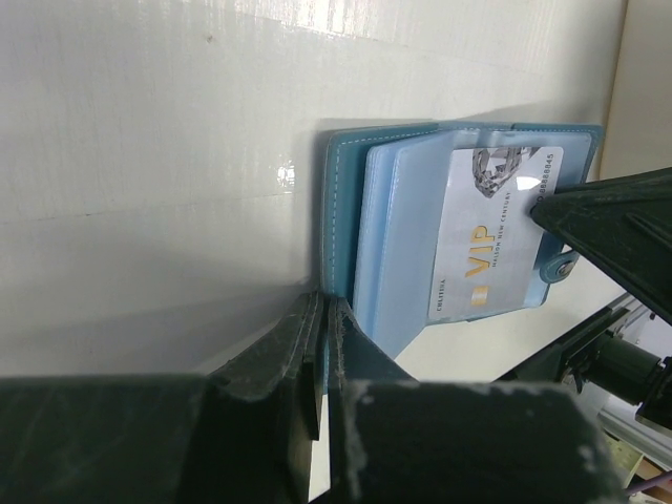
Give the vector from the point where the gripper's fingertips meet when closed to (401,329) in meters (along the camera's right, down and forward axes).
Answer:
(0.031, 0.016, 0.032)

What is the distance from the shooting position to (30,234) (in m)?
0.091

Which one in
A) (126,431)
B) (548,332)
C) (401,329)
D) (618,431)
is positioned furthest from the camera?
(618,431)

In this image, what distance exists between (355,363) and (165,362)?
0.071 meters

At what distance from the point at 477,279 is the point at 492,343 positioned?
0.369 feet

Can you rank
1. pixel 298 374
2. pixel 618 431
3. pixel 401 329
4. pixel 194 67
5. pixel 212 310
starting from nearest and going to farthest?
1. pixel 298 374
2. pixel 194 67
3. pixel 212 310
4. pixel 401 329
5. pixel 618 431

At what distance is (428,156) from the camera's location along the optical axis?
0.487ft

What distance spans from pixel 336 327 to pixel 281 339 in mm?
16

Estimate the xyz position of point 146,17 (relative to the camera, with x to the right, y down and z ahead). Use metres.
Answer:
(-0.042, -0.052, 0.089)

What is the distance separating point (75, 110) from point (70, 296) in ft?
0.146

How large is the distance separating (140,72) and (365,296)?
100 mm

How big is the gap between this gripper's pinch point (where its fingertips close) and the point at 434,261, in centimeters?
6.0

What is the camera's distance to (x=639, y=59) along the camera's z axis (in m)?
0.230

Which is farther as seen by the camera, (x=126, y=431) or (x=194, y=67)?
(x=194, y=67)

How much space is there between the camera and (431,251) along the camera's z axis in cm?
17.8

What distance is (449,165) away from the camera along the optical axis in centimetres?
16.5

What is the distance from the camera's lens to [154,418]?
0.106 ft

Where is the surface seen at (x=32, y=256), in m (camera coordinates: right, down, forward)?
(-0.070, 0.000, 0.092)

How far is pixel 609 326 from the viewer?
0.495 metres

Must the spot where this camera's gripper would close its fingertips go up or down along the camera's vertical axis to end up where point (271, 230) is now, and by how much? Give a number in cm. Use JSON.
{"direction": "up", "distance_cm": 2.4}

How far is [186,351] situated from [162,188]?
53 millimetres

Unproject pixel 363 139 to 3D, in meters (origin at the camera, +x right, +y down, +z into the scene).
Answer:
(0.007, -0.037, 0.131)

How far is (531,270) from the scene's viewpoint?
213mm

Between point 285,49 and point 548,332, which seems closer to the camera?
point 285,49

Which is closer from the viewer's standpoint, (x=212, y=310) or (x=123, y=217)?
(x=123, y=217)

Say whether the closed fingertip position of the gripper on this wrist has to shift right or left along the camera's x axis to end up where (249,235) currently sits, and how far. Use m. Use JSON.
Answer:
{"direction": "left", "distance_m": 0.024}

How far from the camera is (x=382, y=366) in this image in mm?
82
